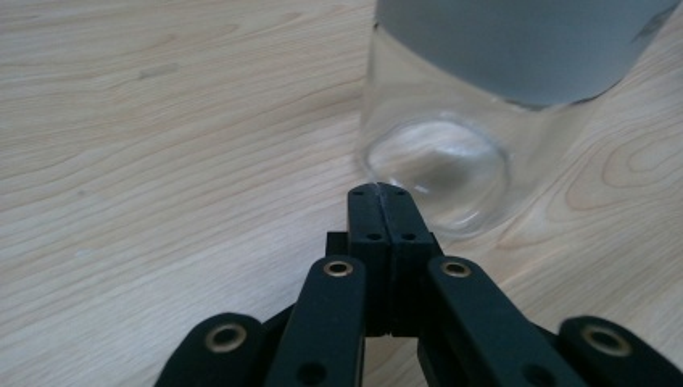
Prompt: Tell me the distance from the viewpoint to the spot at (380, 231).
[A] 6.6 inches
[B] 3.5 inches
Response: [B] 3.5 inches

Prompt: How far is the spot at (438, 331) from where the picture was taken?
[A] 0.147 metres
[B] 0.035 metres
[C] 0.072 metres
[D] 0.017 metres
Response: [C] 0.072 metres

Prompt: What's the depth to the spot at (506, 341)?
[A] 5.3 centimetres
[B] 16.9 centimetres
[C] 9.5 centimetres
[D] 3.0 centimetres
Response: [A] 5.3 centimetres

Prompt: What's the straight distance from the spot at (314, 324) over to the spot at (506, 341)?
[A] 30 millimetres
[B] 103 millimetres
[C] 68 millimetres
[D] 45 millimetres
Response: [A] 30 millimetres

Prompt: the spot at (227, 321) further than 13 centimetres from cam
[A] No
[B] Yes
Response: [A] No

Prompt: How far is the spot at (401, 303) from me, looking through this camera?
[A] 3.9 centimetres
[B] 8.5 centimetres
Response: [B] 8.5 centimetres

